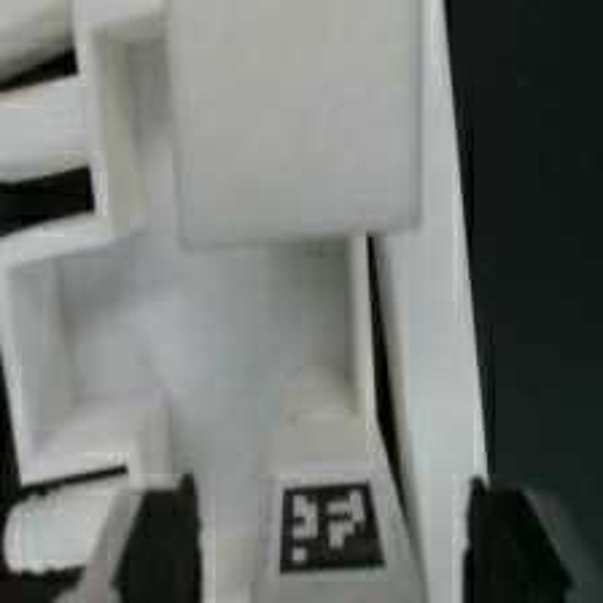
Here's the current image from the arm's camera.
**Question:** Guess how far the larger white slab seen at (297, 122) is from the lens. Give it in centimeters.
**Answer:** 5.2 cm.

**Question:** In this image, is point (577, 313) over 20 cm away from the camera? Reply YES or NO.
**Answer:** NO.

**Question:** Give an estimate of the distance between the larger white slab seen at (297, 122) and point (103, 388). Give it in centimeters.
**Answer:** 12.0 cm.

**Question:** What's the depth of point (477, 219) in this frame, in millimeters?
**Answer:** 142 mm.

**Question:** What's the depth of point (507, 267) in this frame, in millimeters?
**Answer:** 144 mm.

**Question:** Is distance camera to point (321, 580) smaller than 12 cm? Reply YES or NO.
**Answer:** YES.

